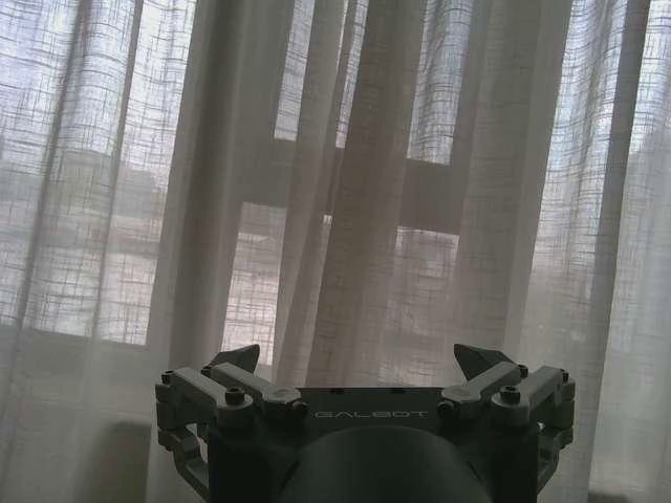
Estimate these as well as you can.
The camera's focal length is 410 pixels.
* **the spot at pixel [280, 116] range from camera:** 0.647 m
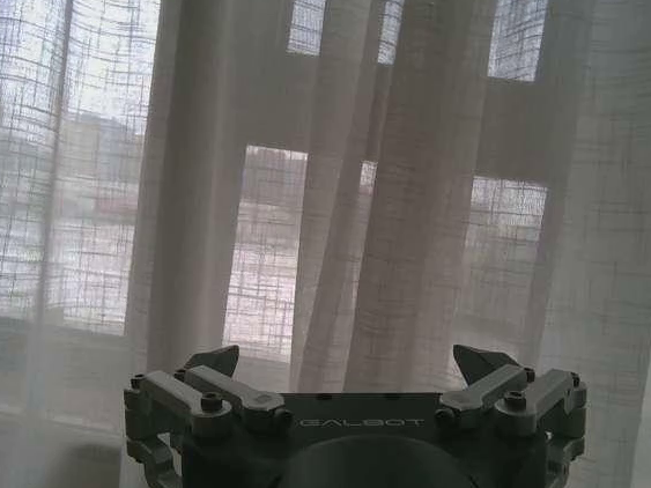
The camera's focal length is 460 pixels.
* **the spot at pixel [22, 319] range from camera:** 0.456 m
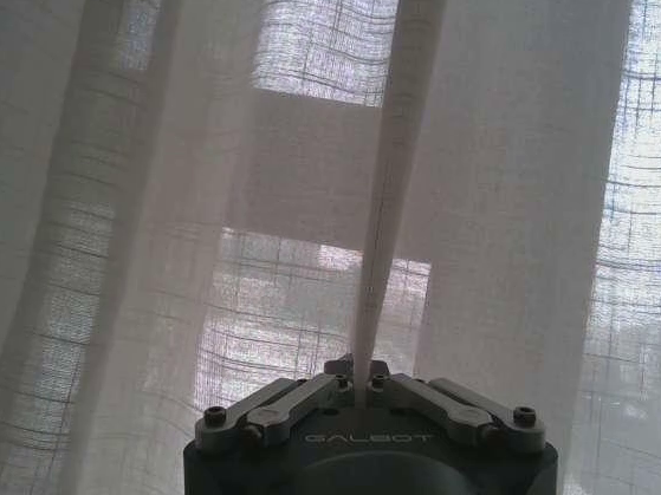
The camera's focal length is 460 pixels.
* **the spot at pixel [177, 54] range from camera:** 0.238 m
